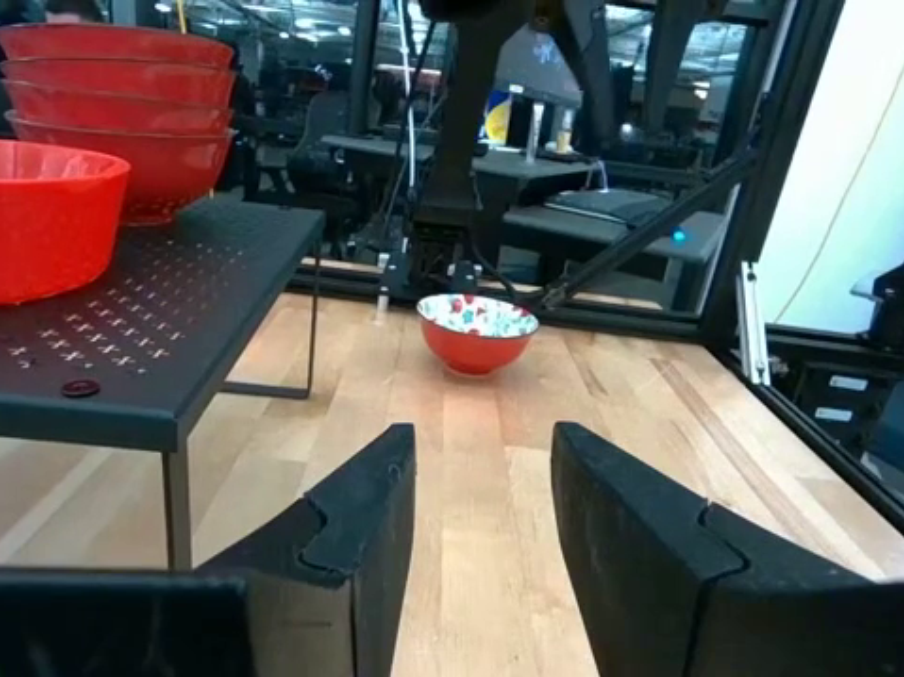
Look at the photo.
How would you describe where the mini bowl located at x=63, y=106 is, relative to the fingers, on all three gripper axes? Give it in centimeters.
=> left: 20 centimeters, up: 6 centimeters, forward: 24 centimeters
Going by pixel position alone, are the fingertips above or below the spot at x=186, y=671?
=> above
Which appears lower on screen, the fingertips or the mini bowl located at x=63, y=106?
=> the fingertips
